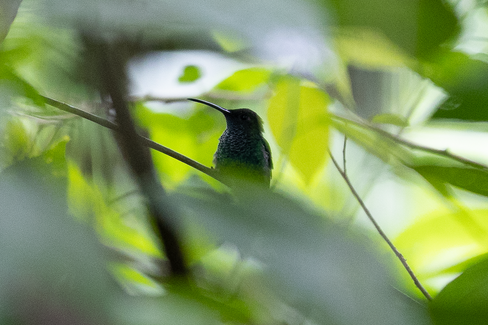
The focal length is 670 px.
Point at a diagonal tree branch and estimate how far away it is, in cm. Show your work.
Pixel: (143, 138)
Edges: (42, 96), (222, 180)
Apparent size = √((222 - 42)² + (180 - 96)²) = 199 px
Physical size ≈ 10.8 cm
Depth = focal length · physical size / apparent size = 670 · 10.8 / 199 = 36.4 cm
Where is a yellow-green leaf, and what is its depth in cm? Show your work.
Pixel: (300, 124)
Edges: (290, 77), (310, 179)
Apparent size = √((310 - 290)² + (179 - 77)²) = 104 px
Physical size ≈ 6.7 cm
Depth = focal length · physical size / apparent size = 670 · 6.7 / 104 = 43.2 cm
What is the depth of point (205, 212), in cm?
32.0
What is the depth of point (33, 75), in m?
0.364
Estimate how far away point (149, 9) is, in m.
0.297
